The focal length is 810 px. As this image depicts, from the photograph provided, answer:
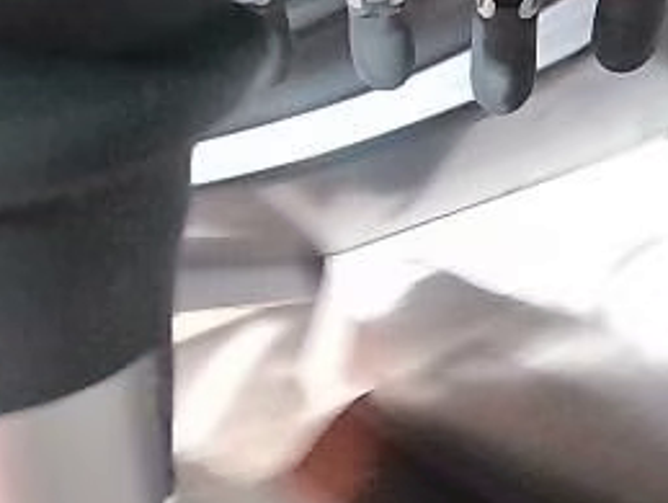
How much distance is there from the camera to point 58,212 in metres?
0.069

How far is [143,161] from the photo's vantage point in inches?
2.69

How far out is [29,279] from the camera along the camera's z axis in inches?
2.81

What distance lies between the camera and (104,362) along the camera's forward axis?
81mm

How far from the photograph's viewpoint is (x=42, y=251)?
0.232 feet

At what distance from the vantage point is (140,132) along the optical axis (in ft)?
0.217

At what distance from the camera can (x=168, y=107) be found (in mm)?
66

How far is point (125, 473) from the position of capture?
8.8 centimetres

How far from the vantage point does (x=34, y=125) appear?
0.062 metres

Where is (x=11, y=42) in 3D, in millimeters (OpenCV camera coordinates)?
(-22, -14, 58)
